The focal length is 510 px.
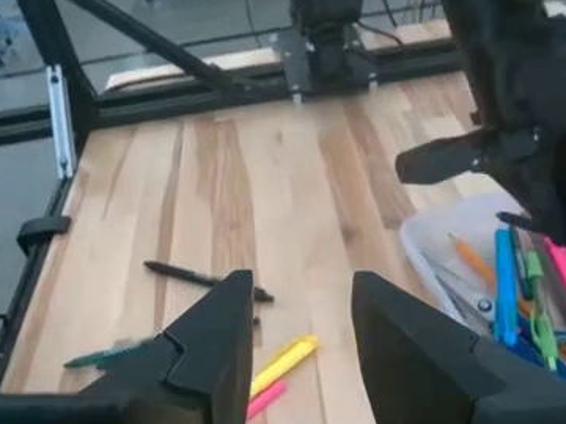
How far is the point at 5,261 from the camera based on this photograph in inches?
70.55

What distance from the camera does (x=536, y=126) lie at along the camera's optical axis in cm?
32.1

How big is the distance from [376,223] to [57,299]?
0.329 m

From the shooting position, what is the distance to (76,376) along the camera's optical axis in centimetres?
43.2

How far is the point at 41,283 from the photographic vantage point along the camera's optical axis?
518 mm

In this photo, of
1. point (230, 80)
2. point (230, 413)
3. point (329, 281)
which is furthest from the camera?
point (230, 80)

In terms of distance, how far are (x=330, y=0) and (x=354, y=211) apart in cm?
27.9

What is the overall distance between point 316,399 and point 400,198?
0.243 m

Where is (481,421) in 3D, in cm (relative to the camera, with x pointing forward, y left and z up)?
(6.0, -2.2, -2.4)

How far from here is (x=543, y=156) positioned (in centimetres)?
32.9

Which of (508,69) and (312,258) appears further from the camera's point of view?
(312,258)

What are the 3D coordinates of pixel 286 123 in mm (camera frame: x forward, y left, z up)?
(689, -4, 120)

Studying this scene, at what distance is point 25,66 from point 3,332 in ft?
10.032

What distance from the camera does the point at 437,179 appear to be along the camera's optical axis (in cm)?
32.4

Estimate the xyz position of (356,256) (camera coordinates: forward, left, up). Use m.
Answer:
(0.498, -0.069, -0.043)

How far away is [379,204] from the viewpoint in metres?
0.547

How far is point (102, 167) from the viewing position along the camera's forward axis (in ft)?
2.180

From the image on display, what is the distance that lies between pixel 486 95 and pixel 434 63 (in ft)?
1.422

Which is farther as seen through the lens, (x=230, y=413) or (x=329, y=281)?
(x=329, y=281)

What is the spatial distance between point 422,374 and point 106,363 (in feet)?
1.358

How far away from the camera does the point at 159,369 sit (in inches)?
2.49

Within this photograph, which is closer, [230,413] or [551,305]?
[230,413]

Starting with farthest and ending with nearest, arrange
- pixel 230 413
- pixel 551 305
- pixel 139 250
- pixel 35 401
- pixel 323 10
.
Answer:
pixel 323 10
pixel 139 250
pixel 551 305
pixel 230 413
pixel 35 401
